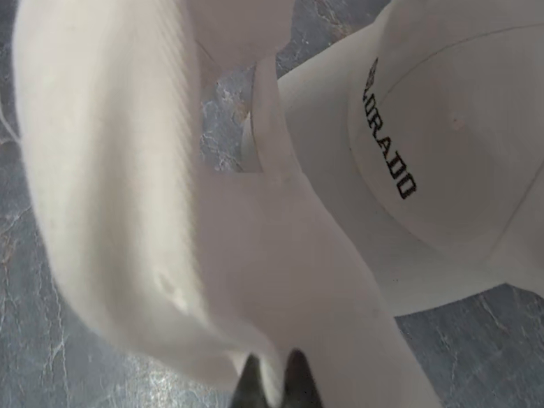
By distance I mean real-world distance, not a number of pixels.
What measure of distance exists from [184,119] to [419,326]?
0.24 m

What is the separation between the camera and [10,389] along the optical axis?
343 mm

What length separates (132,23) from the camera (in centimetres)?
7.5

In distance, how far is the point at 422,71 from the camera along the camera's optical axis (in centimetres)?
21.4

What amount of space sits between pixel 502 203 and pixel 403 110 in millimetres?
60

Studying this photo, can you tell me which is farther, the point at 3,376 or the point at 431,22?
the point at 3,376

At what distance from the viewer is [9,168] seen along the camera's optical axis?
0.40 metres

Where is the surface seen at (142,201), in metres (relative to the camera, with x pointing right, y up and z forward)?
(-0.023, 0.001, 0.084)

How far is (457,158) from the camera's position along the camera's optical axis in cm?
20.6

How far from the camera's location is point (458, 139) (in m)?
0.20

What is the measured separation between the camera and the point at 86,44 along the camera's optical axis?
0.08m

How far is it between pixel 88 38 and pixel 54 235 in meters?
0.04

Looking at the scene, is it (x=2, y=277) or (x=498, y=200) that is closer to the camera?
(x=498, y=200)

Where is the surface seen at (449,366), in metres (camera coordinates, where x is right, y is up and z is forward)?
(0.096, -0.078, 0.272)

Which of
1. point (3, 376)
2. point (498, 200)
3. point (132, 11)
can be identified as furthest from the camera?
point (3, 376)

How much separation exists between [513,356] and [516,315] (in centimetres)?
2.0

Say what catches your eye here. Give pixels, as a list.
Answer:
- brim [326, 140]

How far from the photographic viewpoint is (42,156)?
9.1 cm
